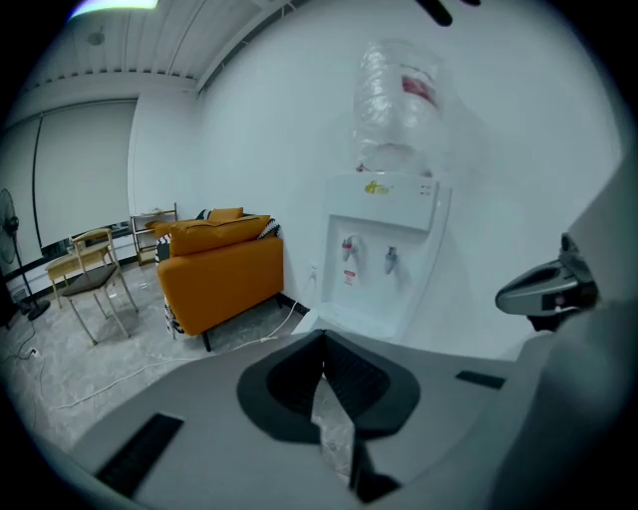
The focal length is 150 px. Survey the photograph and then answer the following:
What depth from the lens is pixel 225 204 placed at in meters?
1.280

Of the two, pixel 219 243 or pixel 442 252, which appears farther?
pixel 219 243

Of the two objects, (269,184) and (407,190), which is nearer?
(407,190)

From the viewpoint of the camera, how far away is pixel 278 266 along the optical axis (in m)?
0.952

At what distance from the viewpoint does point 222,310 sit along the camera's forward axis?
0.675 metres

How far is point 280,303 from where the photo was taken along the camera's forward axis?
1.080 metres

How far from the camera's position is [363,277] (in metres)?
0.405

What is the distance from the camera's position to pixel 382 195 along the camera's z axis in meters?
0.295

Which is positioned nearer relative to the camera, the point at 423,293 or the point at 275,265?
the point at 423,293

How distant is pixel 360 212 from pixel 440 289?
19.21 inches

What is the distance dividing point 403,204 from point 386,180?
62 millimetres

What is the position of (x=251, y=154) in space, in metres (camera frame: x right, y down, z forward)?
(-0.503, -0.734, 0.923)

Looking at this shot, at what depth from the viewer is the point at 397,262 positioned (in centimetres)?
34.3

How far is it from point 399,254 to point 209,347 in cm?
98.7

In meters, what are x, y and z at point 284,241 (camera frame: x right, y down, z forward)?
(-0.226, -0.085, 0.928)

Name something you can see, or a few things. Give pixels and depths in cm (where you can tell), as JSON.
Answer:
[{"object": "clear bottle", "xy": [399, 101]}, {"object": "orange sofa", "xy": [220, 274], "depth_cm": 63.2}]

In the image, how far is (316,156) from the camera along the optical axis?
66.4 centimetres

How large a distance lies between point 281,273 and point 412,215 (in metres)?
0.874
